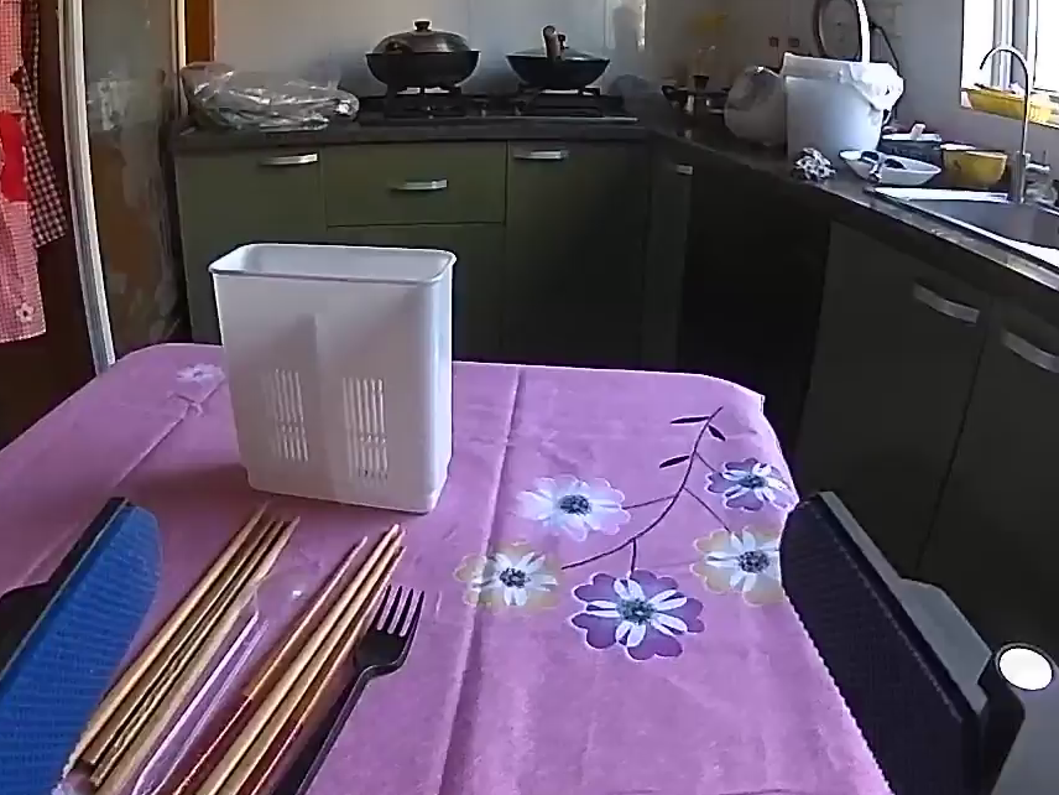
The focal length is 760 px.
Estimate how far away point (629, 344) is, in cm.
218.1
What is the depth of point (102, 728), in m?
0.29
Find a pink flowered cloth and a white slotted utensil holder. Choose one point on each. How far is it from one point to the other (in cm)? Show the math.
Pink flowered cloth: at (564, 781), depth ≈ 27.6 cm
White slotted utensil holder: at (338, 375), depth ≈ 44.7 cm
Difference in the image plane ≈ 19.8 cm
Depth difference = 44.7 - 27.6 = 17.1 cm
Straight-line distance = √(difference in the image plane² + depth difference²) = √(19.8² + 17.1²) = 26.2 cm
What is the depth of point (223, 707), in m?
0.31
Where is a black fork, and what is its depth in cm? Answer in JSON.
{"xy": [348, 701], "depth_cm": 32.0}
